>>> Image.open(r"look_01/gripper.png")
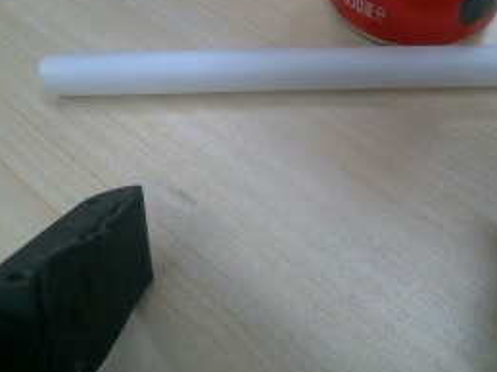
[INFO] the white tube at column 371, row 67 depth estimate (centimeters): 12
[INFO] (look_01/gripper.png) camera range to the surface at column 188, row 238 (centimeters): 11
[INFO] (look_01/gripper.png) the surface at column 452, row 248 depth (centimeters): 10
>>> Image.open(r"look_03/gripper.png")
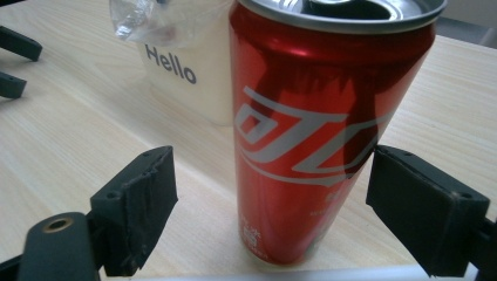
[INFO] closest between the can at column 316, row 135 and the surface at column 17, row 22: can at column 316, row 135
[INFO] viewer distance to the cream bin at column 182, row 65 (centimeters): 21
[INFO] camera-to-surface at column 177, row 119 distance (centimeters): 25
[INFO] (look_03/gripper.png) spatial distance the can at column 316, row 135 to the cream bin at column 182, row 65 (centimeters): 16
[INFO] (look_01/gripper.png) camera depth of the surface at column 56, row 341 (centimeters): 6
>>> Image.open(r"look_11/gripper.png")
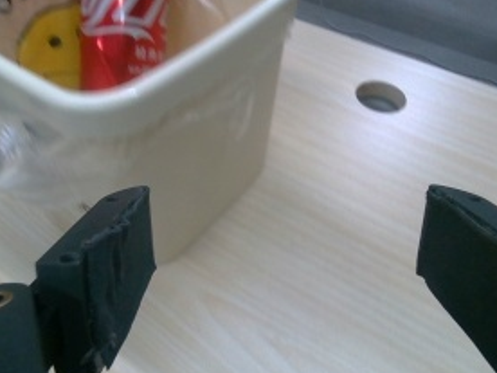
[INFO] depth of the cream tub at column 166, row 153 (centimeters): 19
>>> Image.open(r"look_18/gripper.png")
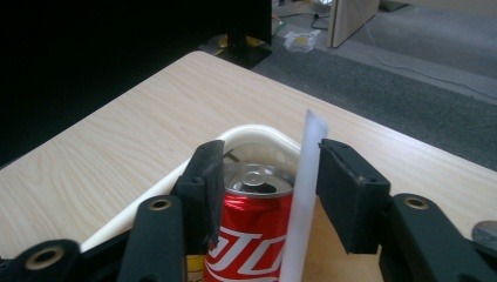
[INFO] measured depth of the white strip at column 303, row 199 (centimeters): 11
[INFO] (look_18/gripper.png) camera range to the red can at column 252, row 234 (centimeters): 13
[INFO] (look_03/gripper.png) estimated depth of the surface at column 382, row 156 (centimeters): 9
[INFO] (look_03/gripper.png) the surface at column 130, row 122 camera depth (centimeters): 24
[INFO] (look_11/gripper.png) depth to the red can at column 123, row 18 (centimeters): 24
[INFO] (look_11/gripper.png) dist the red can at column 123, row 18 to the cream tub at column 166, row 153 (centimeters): 11
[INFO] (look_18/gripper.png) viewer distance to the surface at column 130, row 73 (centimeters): 95
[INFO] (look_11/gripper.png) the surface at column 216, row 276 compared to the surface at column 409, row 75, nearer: surface at column 216, row 276
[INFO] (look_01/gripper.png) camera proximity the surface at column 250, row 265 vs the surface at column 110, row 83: surface at column 250, row 265
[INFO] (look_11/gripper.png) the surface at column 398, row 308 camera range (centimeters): 25
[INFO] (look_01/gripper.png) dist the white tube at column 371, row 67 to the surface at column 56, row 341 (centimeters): 10
